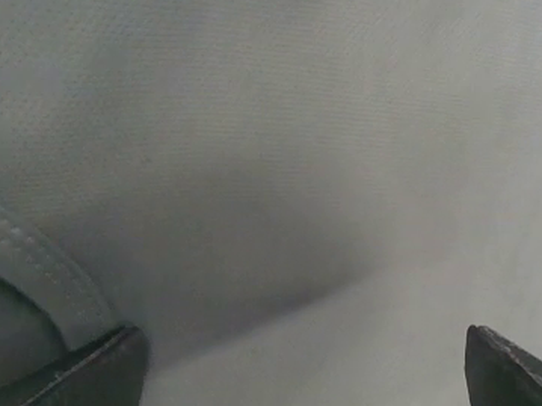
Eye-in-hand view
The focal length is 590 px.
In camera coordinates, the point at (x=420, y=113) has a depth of 0.159 metres.
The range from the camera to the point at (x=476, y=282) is 0.187 metres.
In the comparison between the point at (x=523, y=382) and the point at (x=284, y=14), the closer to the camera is the point at (x=523, y=382).
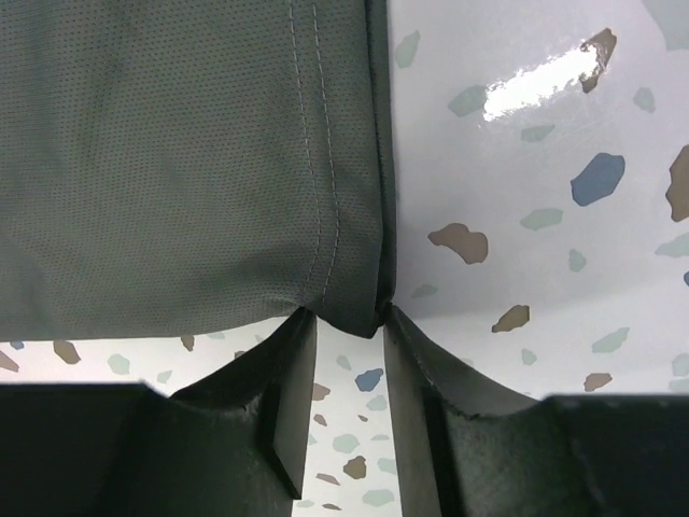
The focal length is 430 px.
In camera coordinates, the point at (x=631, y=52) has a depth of 0.099 metres.
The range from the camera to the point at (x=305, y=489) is 0.228 metres.
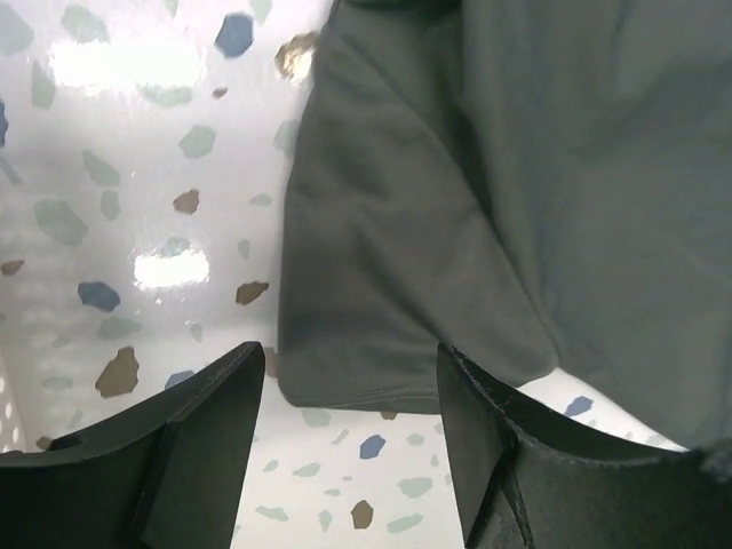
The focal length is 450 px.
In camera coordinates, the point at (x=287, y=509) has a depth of 0.232 metres.
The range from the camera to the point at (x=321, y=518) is 0.239 metres.
